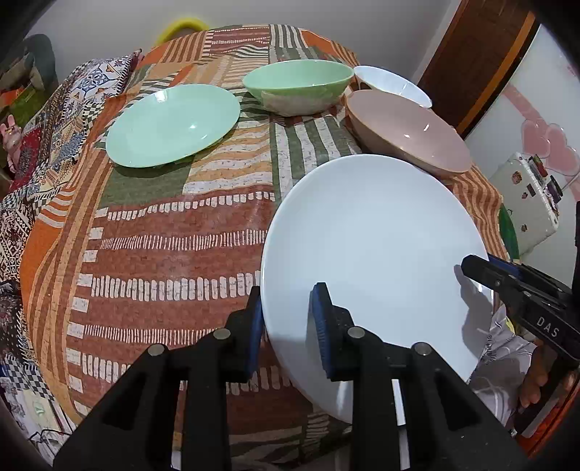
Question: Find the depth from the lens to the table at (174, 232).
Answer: 16.7 centimeters

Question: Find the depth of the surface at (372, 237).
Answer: 15.2 centimeters

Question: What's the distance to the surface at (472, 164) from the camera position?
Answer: 27.1 centimeters

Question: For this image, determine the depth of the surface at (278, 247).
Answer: 12.1 centimeters

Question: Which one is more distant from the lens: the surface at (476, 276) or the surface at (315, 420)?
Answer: The surface at (476, 276)

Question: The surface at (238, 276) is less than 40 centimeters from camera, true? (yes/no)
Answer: Yes

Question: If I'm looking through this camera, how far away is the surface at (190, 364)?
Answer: 6.0 centimeters

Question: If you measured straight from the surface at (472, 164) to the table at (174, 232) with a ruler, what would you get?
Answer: 43.5 centimeters

